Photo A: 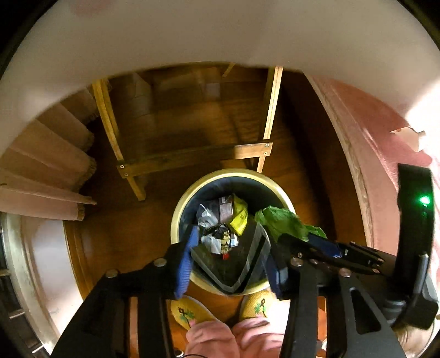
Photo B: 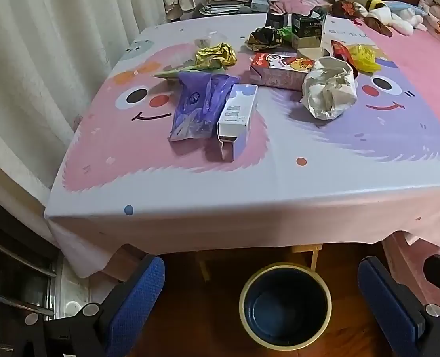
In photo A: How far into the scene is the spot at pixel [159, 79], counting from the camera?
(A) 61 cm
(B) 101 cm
(A)

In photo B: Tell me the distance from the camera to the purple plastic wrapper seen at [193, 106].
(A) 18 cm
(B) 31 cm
(B)

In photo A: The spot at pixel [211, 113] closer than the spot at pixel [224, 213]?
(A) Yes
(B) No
(B)

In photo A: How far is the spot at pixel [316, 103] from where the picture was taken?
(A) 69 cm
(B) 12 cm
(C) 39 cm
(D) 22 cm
(C)

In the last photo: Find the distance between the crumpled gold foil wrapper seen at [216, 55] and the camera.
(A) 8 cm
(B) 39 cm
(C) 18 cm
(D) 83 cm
(B)

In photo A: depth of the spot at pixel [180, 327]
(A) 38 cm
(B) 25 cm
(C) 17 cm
(A)

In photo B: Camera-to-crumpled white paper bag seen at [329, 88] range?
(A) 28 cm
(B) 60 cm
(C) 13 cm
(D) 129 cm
(A)

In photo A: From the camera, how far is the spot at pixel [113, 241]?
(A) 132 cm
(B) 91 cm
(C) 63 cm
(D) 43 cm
(D)

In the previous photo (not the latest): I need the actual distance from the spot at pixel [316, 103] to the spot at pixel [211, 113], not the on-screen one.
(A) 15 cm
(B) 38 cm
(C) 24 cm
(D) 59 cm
(B)

